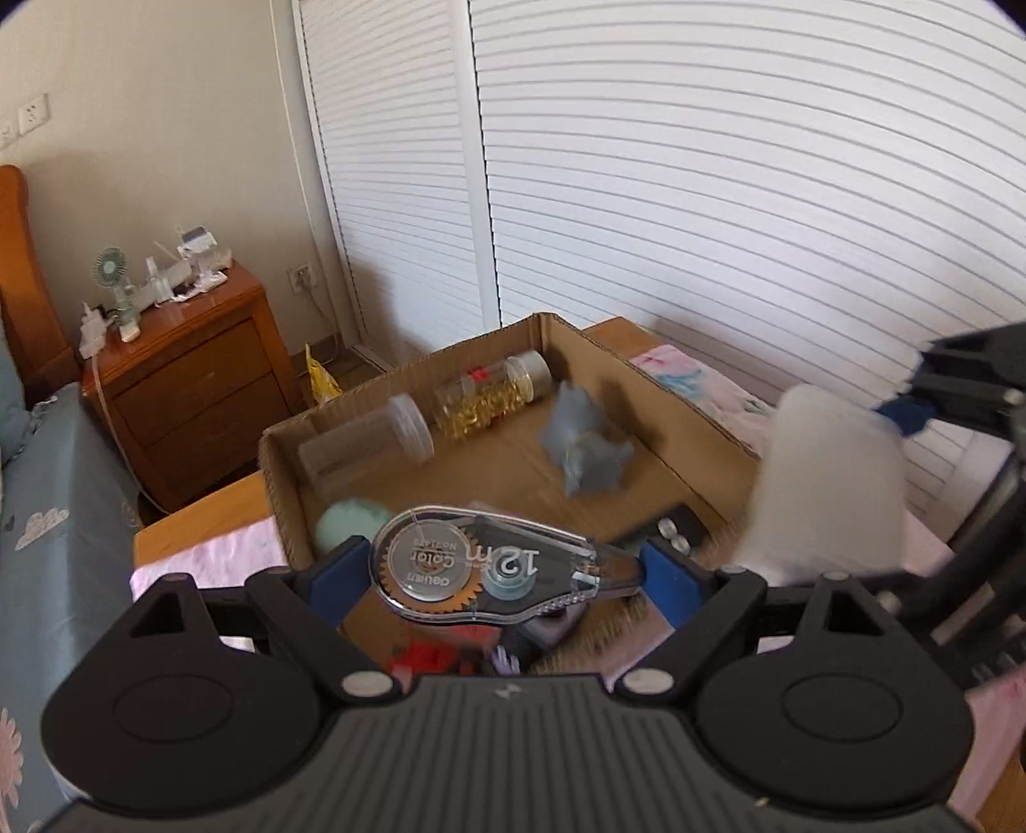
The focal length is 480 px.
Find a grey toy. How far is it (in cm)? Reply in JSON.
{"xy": [593, 464], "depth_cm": 28.4}
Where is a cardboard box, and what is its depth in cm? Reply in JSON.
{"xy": [689, 461], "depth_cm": 30.0}
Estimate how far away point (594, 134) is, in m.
0.500
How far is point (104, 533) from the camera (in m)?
0.562
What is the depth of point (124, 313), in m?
0.843
